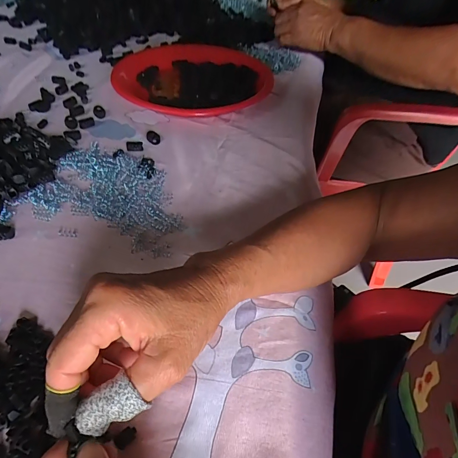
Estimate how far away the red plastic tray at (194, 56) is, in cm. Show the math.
Edge pixels: (111, 80), (274, 80)
True size ~ 27.8 cm
Size in pixels = 274 - 111 = 163 px
Focal length ~ 330 px
Distance = focal length * true size / size in pixels = 330 * 27.8 / 163 = 56.3 cm
